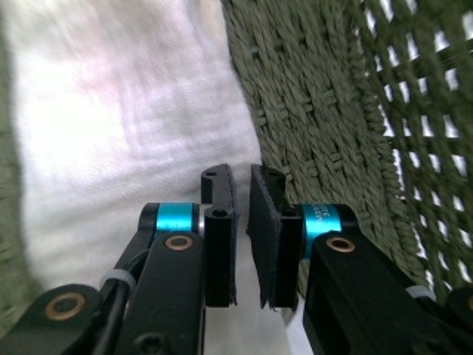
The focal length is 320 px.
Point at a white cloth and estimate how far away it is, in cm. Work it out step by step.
Pixel: (130, 114)
Edges: (17, 145), (250, 122)
Size in pixels = sqrt((250 - 17)^2 + (145 - 122)^2) = 234 px
True size ≈ 8.7 cm
Depth = focal length * true size / size in pixels = 320 * 8.7 / 234 = 11.9 cm
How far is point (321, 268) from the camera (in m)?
0.07
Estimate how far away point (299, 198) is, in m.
0.13
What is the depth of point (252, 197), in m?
0.10
